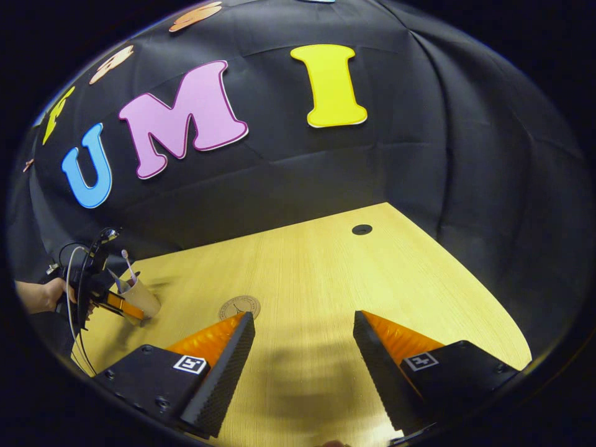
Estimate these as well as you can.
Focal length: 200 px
The spot at pixel (226, 152) appears at a camera distance of 0.48 metres.
Of the spot at pixel (214, 356) and the spot at pixel (320, 269), the one sitting further away is the spot at pixel (320, 269).
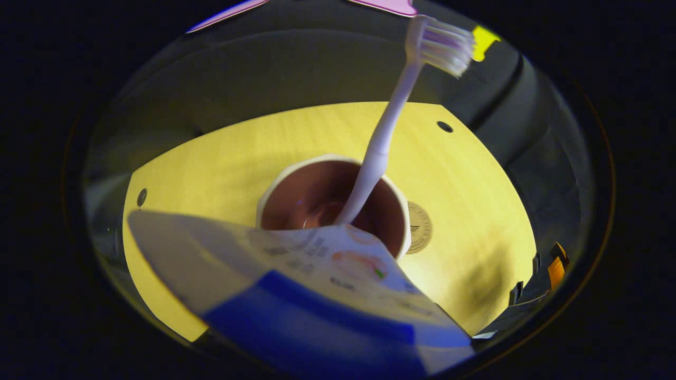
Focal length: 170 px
The spot at pixel (437, 129) appears at a camera distance of 0.36 metres.
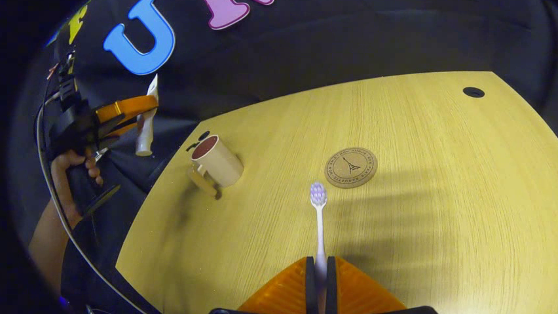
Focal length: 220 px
The spot at pixel (374, 225) appears at a camera distance of 0.25 metres.
